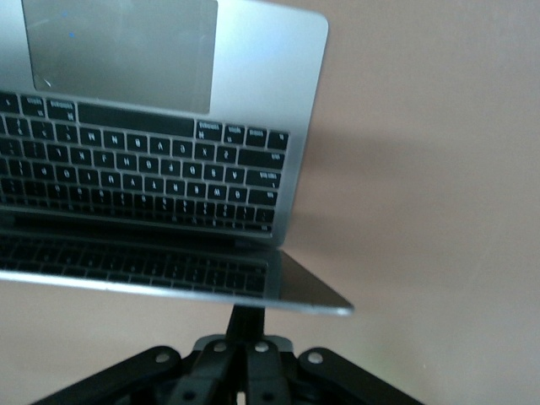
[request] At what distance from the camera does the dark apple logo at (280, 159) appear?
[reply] not in frame
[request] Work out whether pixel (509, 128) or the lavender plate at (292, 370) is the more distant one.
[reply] no lavender plate in view
[request] Where in the image can you see a laptop?
[reply] (253, 76)
